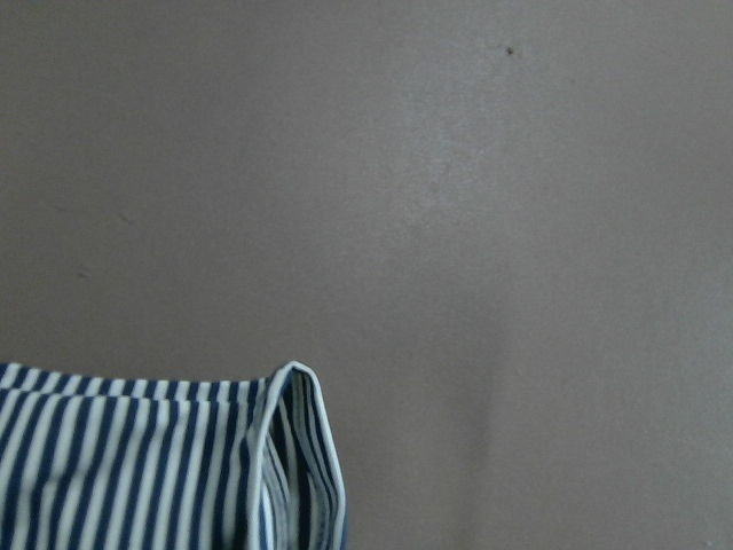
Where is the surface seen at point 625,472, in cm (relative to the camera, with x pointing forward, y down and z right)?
(20.6, 7.8, 10.0)

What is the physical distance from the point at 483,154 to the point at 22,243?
16.2 cm

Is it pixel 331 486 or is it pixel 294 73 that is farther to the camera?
pixel 294 73

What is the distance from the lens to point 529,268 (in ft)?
0.677

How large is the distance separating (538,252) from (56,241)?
0.556 feet

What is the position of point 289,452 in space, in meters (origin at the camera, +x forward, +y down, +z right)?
(0.165, 0.056, -0.024)

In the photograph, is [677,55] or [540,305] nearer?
[540,305]

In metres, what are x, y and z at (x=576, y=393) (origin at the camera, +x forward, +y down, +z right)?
(0.205, 0.046, 0.081)

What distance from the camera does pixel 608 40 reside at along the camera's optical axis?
231 mm

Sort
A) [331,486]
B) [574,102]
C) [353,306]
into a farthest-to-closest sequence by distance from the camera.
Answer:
1. [574,102]
2. [353,306]
3. [331,486]

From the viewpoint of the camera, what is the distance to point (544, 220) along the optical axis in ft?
0.692

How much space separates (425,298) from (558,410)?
0.222ft

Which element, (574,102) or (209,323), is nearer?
(209,323)

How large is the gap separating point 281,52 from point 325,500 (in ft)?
0.504

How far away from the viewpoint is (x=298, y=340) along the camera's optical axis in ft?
0.588

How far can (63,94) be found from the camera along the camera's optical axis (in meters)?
0.169

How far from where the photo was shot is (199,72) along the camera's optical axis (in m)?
0.182

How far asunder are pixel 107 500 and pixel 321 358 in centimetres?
7.4

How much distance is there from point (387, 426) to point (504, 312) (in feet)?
0.202

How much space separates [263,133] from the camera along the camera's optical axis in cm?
18.6

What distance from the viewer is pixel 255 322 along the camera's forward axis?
17.6 cm

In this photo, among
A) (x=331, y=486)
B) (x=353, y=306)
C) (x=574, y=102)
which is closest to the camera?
(x=331, y=486)

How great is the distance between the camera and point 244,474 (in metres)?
0.154
